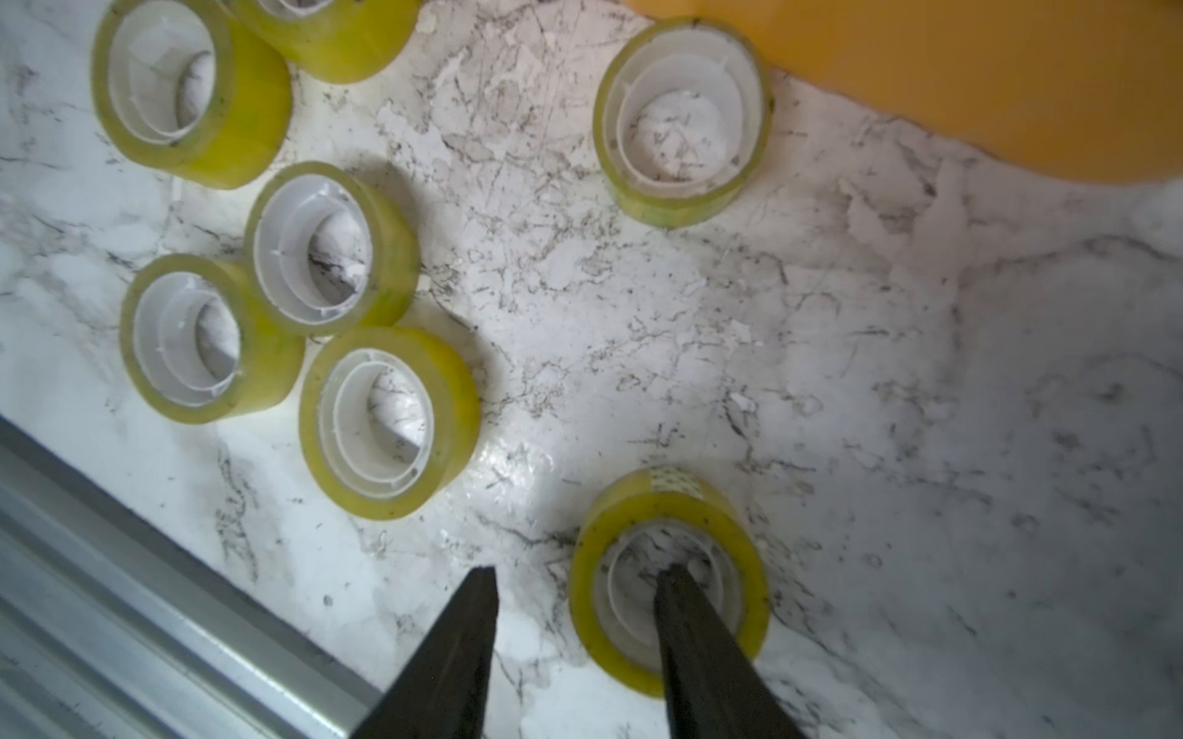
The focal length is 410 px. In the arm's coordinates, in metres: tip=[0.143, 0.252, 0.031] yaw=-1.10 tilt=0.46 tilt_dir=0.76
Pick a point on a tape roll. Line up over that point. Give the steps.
Tape roll: at (665, 502)
Going straight down, the gripper lands at: (585, 583)
Offset right in the image ≈ 0.019 m
Offset up in the image ≈ 0.020 m
Image right, in the arm's axes = (cos(yaw), sin(yaw)) = (cos(-1.10), sin(-1.10)) = (0.454, -0.891)
Image up, in the arm's axes = (-sin(yaw), cos(yaw)) = (0.891, 0.454)
Move = offset right × image right + offset up × image up = 0.019 × (0.454, -0.891) + 0.020 × (0.891, 0.454) = (0.026, -0.008) m
Target = tip + move = (0.143, 0.252) + (0.026, -0.008) = (0.169, 0.244) m
Distance to move = √(0.026² + (-0.008)²) = 0.027 m
Already lined up (within 0.02 m)? 0.027 ≥ 0.02, so no
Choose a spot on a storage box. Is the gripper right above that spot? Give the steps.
Storage box: at (960, 71)
Going straight down, the gripper lands at: (585, 583)
Offset right in the image ≈ 0.088 m
Offset up in the image ≈ 0.117 m
Image right, in the arm's axes = (cos(yaw), sin(yaw)) = (cos(-1.10), sin(-1.10)) = (0.454, -0.891)
Image up, in the arm's axes = (-sin(yaw), cos(yaw)) = (0.891, 0.454)
Move = offset right × image right + offset up × image up = 0.088 × (0.454, -0.891) + 0.117 × (0.891, 0.454) = (0.144, -0.025) m
Target = tip + move = (0.143, 0.252) + (0.144, -0.025) = (0.287, 0.227) m
Distance to move = √(0.144² + (-0.025)²) = 0.146 m
Lined up (within 0.02 m)? 0.146 ≥ 0.02, so no
